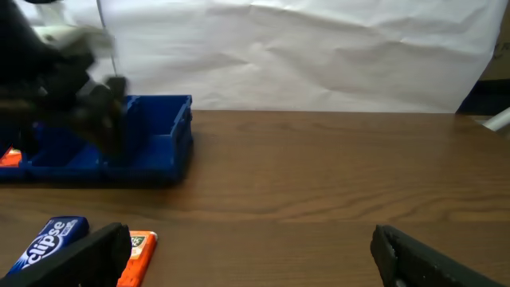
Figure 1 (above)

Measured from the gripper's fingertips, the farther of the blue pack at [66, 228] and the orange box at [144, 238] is the blue pack.
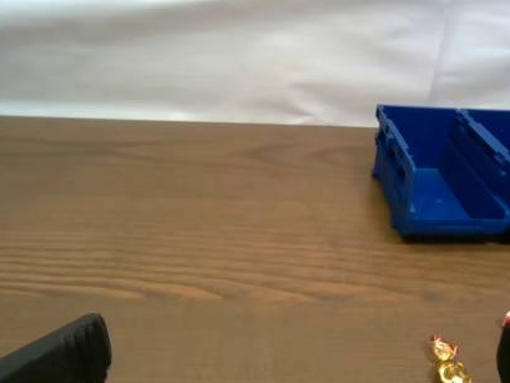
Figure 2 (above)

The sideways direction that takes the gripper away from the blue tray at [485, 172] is left.
